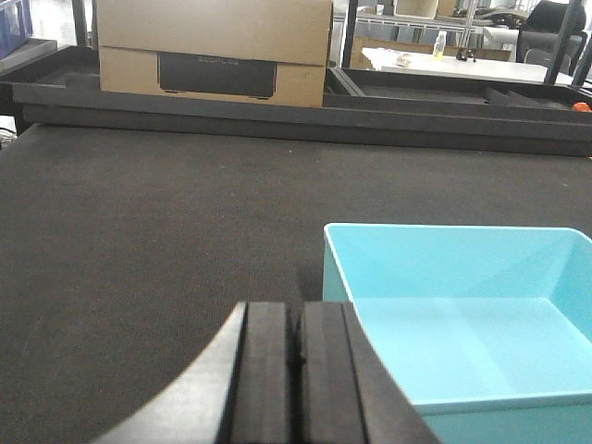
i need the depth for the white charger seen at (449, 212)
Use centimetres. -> I can't answer that: there isn't a white charger in the photo.
